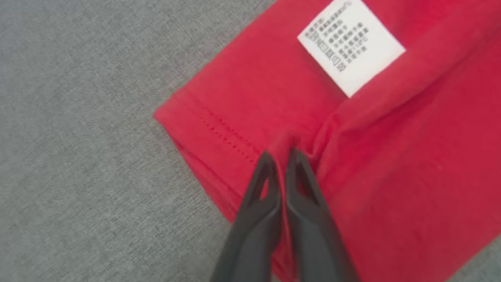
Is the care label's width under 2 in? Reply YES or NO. YES
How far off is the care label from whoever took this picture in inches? 4.5 in
